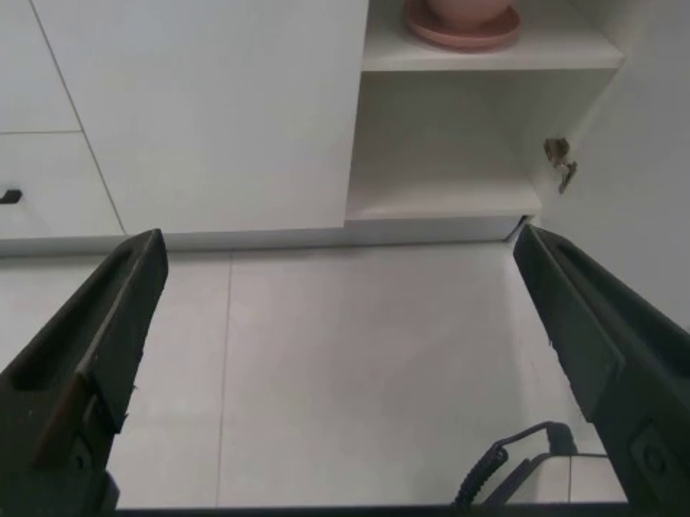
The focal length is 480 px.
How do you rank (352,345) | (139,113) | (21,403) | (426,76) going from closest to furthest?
(21,403) < (139,113) < (352,345) < (426,76)

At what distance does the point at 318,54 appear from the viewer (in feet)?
2.057

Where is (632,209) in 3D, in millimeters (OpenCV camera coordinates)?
(419, -72, 740)

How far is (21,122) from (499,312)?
0.839m

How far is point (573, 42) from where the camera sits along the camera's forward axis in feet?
2.445

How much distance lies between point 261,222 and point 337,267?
185 millimetres

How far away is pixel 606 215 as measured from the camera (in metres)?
0.791

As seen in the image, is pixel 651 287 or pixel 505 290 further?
pixel 505 290

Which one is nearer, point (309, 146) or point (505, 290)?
point (309, 146)

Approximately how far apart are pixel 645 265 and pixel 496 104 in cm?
47.7

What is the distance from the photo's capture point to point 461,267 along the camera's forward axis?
0.979 meters

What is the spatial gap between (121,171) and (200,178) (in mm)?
121

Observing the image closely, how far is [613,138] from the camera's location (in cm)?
75.6

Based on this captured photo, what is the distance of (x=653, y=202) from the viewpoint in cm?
70.6

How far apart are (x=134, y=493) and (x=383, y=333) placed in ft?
1.531

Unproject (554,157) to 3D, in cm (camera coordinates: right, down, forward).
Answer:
(36.6, -17.8, 88.1)

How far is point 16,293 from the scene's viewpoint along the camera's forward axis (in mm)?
849

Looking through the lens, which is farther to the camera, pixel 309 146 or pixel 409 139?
pixel 409 139

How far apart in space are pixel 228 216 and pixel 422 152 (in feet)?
1.390

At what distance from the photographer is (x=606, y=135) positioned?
768 millimetres

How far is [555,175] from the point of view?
89.4 centimetres

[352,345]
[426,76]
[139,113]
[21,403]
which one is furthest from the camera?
[426,76]

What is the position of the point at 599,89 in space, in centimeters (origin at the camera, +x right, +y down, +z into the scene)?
(38.8, -26.0, 77.3)
